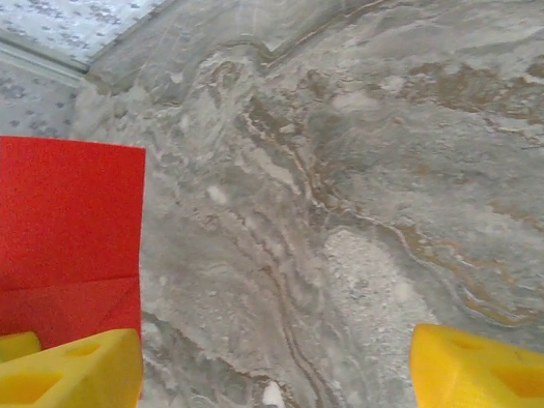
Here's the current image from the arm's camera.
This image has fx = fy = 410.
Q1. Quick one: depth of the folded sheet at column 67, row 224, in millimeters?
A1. Looking through the camera, the folded sheet at column 67, row 224 is about 244 millimeters away.

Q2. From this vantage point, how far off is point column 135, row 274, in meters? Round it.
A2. Point column 135, row 274 appears at a camera distance of 0.27 meters.

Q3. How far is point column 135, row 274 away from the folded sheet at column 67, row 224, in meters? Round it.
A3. The distance separating point column 135, row 274 and the folded sheet at column 67, row 224 is roughly 0.05 meters.

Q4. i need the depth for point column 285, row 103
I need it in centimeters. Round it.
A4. Point column 285, row 103 sits 34 centimeters from the camera.

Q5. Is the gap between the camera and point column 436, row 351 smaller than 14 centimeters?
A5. Yes

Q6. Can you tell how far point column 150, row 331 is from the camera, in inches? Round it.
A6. Point column 150, row 331 has a depth from the camera of 17 inches.

